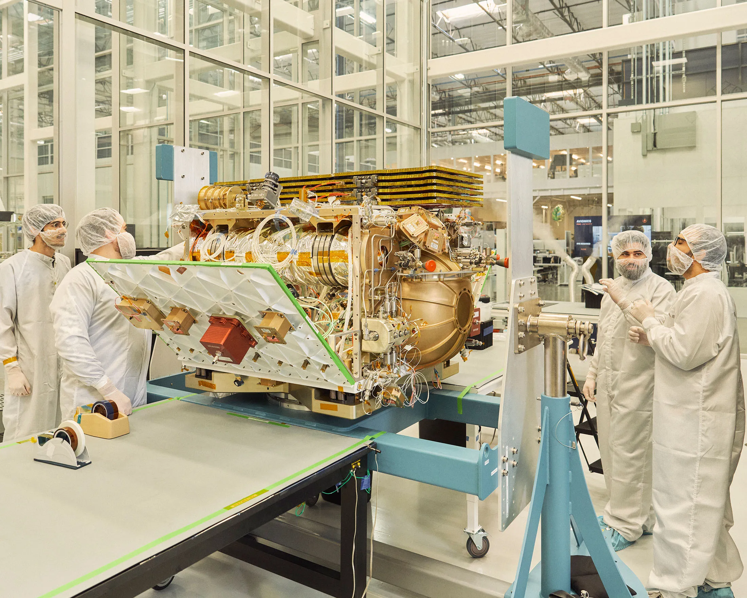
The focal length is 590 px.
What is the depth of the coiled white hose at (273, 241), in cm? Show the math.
Edge pixels: (275, 212), (275, 270)
Actual size ≈ 22.6 cm
Apparent size = 270 - 212 = 58 px
Depth = focal length · actual size / apparent size = 590 · 22.6 / 58 = 229.9 cm
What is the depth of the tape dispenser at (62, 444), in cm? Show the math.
Edge pixels: (34, 458), (90, 458)
Actual size ≈ 17.2 cm
Apparent size = 90 - 34 = 56 px
Depth = focal length · actual size / apparent size = 590 · 17.2 / 56 = 181.2 cm
